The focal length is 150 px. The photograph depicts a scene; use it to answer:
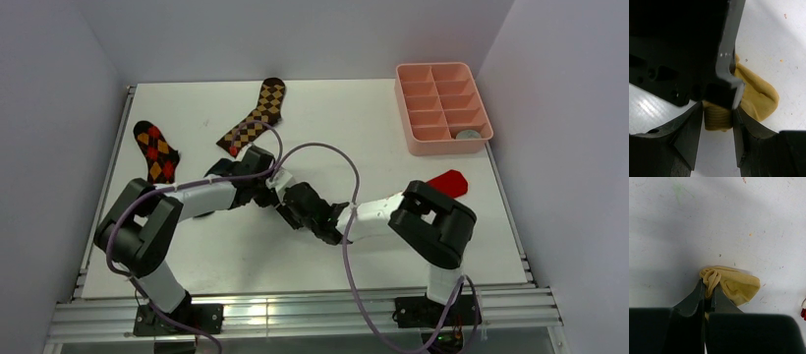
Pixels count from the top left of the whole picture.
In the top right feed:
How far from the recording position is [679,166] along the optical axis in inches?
2.96

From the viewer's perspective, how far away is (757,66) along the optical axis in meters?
0.166

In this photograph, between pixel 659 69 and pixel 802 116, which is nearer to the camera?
pixel 659 69

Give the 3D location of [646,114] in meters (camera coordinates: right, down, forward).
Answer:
(-0.072, 0.027, 0.149)

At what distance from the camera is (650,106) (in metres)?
0.150

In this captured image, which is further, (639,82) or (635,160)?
(639,82)

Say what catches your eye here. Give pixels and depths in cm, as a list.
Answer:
- sock (759, 96): 15.3 cm

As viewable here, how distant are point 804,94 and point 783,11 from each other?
0.105 metres

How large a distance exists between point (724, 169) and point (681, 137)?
0.343ft

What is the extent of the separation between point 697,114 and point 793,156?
98mm

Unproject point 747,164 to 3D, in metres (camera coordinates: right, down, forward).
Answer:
(0.013, 0.034, 0.064)

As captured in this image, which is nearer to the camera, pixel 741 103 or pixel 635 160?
pixel 635 160

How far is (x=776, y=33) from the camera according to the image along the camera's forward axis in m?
0.171

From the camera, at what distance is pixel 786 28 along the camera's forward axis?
173mm

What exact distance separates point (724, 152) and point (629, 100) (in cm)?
11.3

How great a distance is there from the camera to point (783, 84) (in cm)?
16.9

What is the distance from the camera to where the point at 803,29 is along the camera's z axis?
0.175 meters

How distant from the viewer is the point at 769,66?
0.168 m
